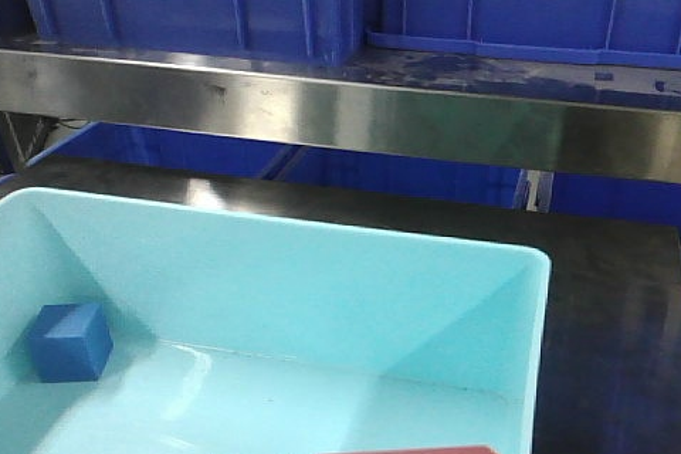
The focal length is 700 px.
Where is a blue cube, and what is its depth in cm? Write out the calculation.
Location: (68, 339)
Endpoints: (29, 345), (111, 340)
Size in pixels = √((111 - 29)² + (345 - 340)²) = 82 px
Real size ≈ 4.8 cm
Depth = focal length × real size / size in pixels = 700 × 4.8 / 82 = 41.0 cm
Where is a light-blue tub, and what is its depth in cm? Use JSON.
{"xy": [277, 338], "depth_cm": 44.2}
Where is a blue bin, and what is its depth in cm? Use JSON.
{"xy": [646, 33], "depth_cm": 67.9}
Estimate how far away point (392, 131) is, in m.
0.597
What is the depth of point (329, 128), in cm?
61.0
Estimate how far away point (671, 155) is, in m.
0.553
